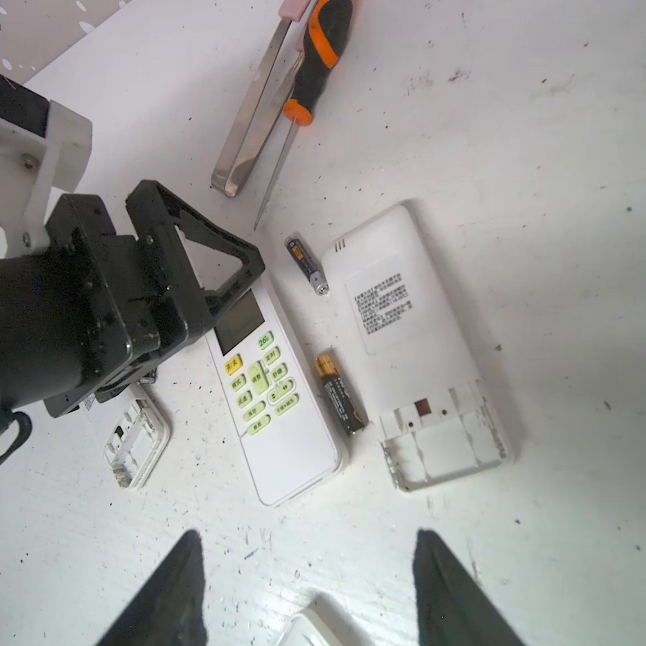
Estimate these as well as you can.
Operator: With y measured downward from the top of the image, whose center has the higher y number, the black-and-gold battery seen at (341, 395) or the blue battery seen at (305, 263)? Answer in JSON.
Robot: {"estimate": "the black-and-gold battery"}
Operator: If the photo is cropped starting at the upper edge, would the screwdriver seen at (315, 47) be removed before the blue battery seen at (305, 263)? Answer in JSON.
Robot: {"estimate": "yes"}
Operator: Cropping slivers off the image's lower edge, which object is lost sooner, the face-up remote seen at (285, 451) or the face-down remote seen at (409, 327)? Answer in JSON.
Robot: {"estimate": "the face-up remote"}
